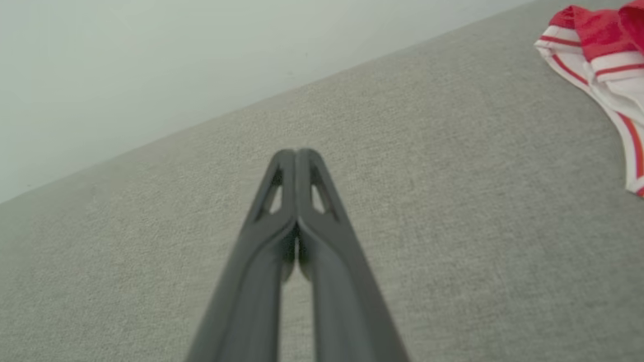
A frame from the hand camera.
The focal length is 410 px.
closer: the spot at pixel column 498, row 321 or the spot at pixel column 345, row 172: The spot at pixel column 498, row 321
depth to the spot at pixel column 596, row 2: 35.1 centimetres
depth of the spot at pixel column 432, row 3: 58.8 centimetres
3D distance between the spot at pixel column 215, row 185 and the spot at pixel column 498, row 321: 24.4 centimetres
the spot at pixel column 554, row 336 vs the spot at pixel column 215, row 185 nearer camera: The spot at pixel column 554, row 336
